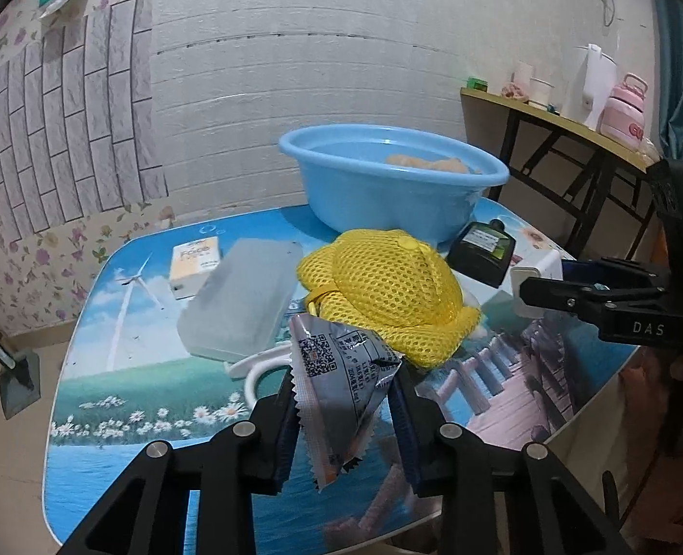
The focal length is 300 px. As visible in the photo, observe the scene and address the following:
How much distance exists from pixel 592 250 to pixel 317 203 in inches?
76.81

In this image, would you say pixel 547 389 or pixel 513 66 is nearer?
pixel 547 389

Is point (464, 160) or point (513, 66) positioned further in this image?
point (513, 66)

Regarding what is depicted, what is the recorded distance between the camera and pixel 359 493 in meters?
0.118

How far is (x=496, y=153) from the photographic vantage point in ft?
3.153

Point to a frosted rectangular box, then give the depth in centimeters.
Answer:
[242,301], 18.8 centimeters

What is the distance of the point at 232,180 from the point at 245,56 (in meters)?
0.346

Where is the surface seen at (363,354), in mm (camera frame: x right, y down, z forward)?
(8, 27, 102)

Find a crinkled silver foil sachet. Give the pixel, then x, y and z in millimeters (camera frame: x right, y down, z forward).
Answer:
(339, 379), at (-1, 33, 93)

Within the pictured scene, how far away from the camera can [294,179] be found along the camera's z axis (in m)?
0.807

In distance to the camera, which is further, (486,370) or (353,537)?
(486,370)

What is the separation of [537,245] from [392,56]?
0.669 m

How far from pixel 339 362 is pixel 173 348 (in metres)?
0.154

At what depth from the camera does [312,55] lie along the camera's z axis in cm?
60.2

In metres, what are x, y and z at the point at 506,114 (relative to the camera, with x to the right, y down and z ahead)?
(0.608, -0.619, 0.857)

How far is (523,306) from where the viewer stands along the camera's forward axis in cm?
17.8

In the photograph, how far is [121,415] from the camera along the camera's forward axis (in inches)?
5.40

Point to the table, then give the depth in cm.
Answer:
[116,384], 15.5 cm

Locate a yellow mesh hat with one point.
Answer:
(392, 287)

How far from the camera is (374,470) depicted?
0.420 ft

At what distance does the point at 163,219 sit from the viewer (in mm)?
730
